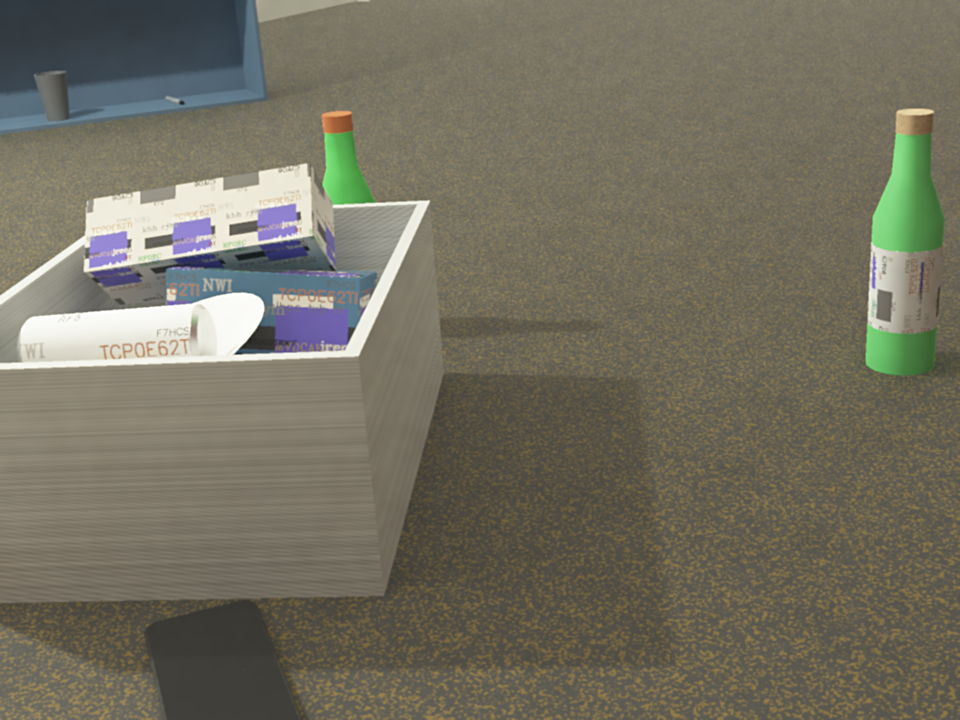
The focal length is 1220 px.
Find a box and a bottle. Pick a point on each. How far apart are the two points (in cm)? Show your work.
Box: pixel (209, 230), depth: about 101.3 cm
Bottle: pixel (906, 256), depth: about 105.8 cm
Gap in the image plane: about 59.6 cm
Depth gap = 105.8 - 101.3 = 4.5 cm
Distance = sqrt(gap in the image plane^2 + depth gap^2) = sqrt(59.6^2 + 4.5^2) = 59.8 cm
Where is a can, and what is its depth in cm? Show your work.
Pixel: (119, 335)
Opposite edges: (19, 336), (215, 329)
Apparent size = sqrt((215 - 19)^2 + (336 - 329)^2) = 196 px
True size: about 13.8 cm
Distance = focal length * true size / apparent size = 1220 * 13.8 / 196 = 85.9 cm
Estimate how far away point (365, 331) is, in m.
0.787
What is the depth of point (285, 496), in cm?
78.4
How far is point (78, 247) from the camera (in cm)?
104.1
